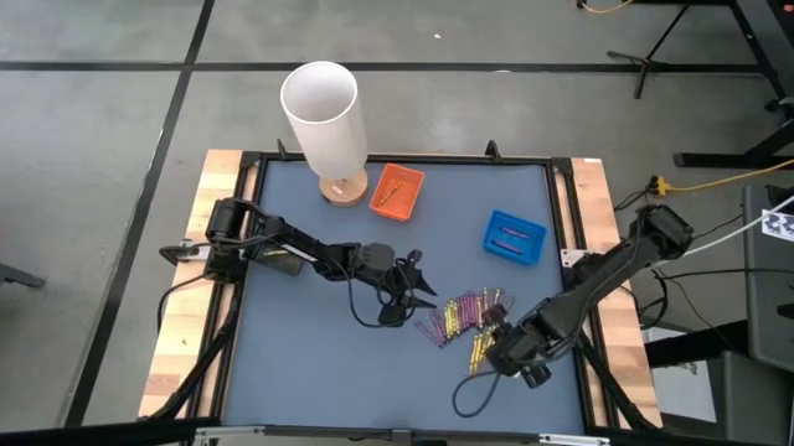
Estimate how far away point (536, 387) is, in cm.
79.0
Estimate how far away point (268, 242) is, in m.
0.72
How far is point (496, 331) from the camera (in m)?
0.85
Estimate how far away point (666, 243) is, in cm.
68.0
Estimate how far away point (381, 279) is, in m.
0.87
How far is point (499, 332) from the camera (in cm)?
84.9
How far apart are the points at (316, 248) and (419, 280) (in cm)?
24.8
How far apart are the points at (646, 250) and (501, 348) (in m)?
0.29
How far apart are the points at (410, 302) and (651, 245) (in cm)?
47.2
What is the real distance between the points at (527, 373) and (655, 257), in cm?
33.7
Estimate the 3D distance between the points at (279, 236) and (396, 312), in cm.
30.0
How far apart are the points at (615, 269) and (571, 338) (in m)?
0.14
